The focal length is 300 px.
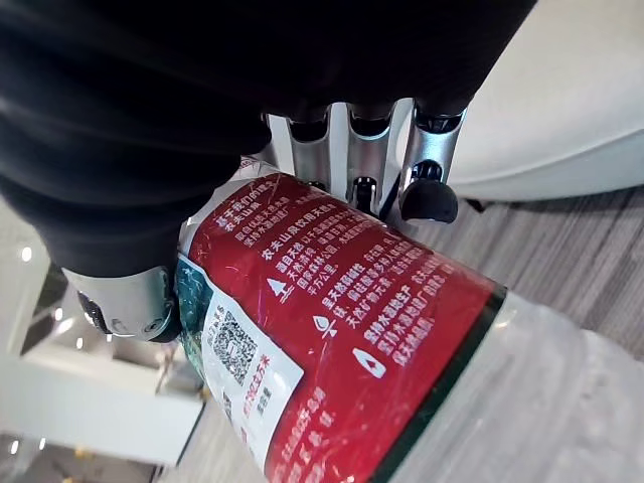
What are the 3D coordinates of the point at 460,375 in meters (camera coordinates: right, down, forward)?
(0.030, 0.025, 0.063)

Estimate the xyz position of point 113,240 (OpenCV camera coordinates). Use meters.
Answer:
(-0.040, -0.002, 0.061)

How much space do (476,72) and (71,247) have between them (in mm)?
101

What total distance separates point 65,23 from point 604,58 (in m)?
0.555

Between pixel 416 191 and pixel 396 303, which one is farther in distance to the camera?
pixel 416 191

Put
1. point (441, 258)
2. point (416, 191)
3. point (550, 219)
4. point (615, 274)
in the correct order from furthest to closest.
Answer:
point (550, 219) → point (615, 274) → point (416, 191) → point (441, 258)

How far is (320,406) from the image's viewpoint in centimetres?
6.5

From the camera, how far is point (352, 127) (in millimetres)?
123

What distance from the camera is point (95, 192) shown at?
0.050 m

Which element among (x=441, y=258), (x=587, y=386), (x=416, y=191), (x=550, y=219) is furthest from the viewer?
(x=550, y=219)

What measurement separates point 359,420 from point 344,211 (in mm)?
54

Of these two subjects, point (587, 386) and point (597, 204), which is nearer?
point (587, 386)

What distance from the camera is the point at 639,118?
1.157 ft

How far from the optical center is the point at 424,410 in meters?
0.060

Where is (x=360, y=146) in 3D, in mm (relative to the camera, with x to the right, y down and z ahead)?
(20, -45, 128)

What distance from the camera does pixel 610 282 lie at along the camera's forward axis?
23.52 inches

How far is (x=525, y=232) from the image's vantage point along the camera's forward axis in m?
0.817

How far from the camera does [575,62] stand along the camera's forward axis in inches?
15.91

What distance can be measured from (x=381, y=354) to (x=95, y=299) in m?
0.073

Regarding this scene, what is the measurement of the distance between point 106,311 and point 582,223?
0.913 m

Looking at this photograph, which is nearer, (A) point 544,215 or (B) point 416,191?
(B) point 416,191

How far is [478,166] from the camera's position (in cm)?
55.6
